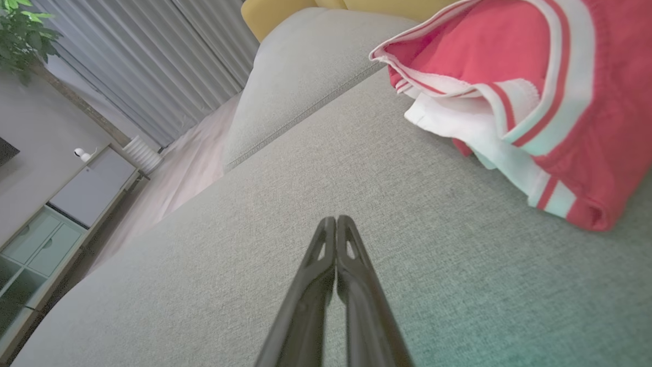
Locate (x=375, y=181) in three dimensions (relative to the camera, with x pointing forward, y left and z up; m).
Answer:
(0.200, -0.037, 0.002)

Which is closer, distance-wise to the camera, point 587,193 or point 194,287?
point 587,193

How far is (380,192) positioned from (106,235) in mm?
2799

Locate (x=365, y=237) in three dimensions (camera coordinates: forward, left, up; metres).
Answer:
(0.170, -0.025, -0.034)

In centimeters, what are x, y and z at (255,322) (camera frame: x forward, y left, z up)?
(17.2, 4.6, -9.1)

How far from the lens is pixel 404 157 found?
20.2 cm

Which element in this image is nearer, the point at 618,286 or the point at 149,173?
the point at 618,286

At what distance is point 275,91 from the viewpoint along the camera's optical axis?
26.68 inches

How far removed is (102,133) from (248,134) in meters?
3.27

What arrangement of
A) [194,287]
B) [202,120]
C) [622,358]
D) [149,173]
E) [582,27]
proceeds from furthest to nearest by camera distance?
[202,120]
[149,173]
[194,287]
[582,27]
[622,358]

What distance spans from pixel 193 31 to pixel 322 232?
3.77m

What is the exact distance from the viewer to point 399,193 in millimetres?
180

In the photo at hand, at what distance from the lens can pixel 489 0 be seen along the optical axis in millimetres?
164

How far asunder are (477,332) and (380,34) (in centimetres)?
60.1

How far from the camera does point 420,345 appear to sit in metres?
0.12

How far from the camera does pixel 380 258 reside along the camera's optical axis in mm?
154

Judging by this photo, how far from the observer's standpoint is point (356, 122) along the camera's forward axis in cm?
28.3

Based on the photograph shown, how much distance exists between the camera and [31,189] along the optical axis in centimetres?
208.2

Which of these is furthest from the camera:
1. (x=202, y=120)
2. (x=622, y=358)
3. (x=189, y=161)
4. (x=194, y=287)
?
(x=202, y=120)

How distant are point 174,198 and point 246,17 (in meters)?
1.66

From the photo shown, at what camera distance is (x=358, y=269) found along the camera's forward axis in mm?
73

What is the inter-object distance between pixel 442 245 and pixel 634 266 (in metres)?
0.07
